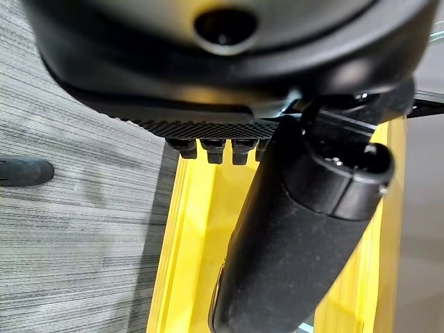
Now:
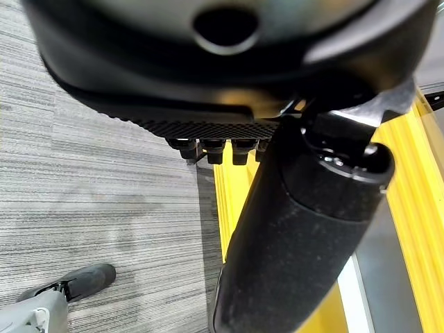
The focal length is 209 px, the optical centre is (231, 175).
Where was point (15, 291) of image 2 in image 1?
out of view
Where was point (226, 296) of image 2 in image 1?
on the gripper
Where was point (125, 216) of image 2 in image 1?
[79, 119]
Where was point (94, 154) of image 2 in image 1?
hidden
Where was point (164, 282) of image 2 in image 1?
[106, 200]
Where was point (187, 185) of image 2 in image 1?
hidden
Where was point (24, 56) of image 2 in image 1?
out of view
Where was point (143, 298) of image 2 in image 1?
[79, 208]
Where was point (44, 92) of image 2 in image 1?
out of view
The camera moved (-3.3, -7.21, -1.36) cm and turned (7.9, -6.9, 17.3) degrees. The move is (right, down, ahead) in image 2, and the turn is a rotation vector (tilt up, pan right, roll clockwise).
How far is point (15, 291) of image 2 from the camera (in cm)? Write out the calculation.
In image 1: out of view, so can't triangulate
Depth by eye ~ 44.3 cm
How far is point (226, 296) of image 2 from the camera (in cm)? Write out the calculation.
In image 1: it moves with the camera, so can't triangulate
Depth by eye ~ 9.8 cm
